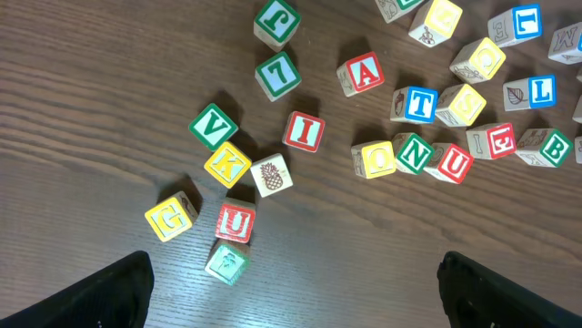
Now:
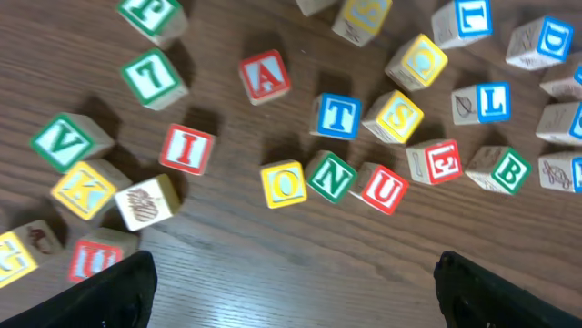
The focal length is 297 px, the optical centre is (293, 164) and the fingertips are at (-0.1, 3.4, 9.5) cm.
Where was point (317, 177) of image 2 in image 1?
[404, 154]
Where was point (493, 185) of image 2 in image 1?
[539, 160]
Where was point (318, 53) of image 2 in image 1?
[397, 53]
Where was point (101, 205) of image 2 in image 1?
[239, 176]
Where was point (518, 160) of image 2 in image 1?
[562, 139]
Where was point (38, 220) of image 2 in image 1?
[180, 191]
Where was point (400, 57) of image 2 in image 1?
[467, 56]
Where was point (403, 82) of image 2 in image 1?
[466, 76]
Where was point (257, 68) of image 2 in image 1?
[359, 67]
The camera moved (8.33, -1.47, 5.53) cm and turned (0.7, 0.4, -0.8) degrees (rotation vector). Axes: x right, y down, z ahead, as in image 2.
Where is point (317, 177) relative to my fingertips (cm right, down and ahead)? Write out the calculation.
Same point in image 1: (404, 154)
Lens distortion: small
Corrected for the turn = (404, 154) rotated by (-0.7, -0.4, 0.8) degrees = (402, 159)
Disparity in x = 402 - 317 = 85 px
Pixels from centre = 402 - 293 = 109 px
Depth = (focal length * move right - pixels from centre * move ahead) / disparity = (297 * 8.33 - 109 * 5.53) / 85 = (2474.01 - 602.77) / 85 = 1871.24 / 85 = 22.0 cm
Right of the camera = (x - centre x) * depth / focal length = (317 - 293) * 22.0 / 297 = 1.8 cm
Down from the camera = (y - centre y) * depth / focal length = (177 - 164) * 22.0 / 297 = 1.0 cm
Offset = (right, down, depth) - fingertips = (1.8, 1.0, 22.0) - (-0.1, 3.4, 9.5) = (1.9, -2.4, 12.5) cm
Between the fingers? no
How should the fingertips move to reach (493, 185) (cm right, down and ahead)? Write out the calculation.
Same point in image 1: (539, 160)
Lens distortion: small
Corrected for the turn = (539, 160) rotated by (-0.7, -0.4, 0.8) degrees = (536, 167)
Disparity in x = 536 - 493 = 43 px
Pixels from centre = 536 - 293 = 243 px
Depth = (focal length * move right - pixels from centre * move ahead) / disparity = (297 * 8.33 - 243 * 5.53) / 43 = (2474.01 - 1343.79) / 43 = 1130.22 / 43 = 26.3 cm
Right of the camera ≈ 18.0 cm
Down from the camera ≈ 1.9 cm
Offset = (right, down, depth) - fingertips = (18.0, 1.9, 26.3) - (-0.1, 3.4, 9.5) = (18.1, -1.5, 16.8) cm
Between the fingers? no
